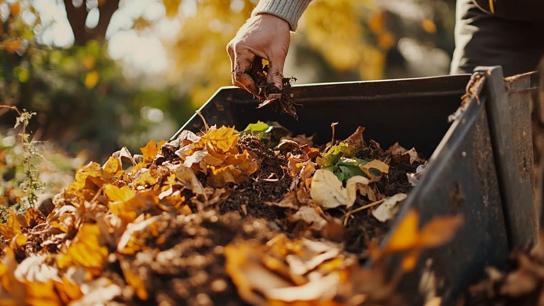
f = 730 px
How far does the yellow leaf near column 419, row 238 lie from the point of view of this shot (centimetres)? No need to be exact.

Close to 81 cm.

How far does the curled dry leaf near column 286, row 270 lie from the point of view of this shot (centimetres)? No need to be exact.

Close to 84 cm.

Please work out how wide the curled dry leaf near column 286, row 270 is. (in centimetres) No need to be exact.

I'd estimate 7 cm.

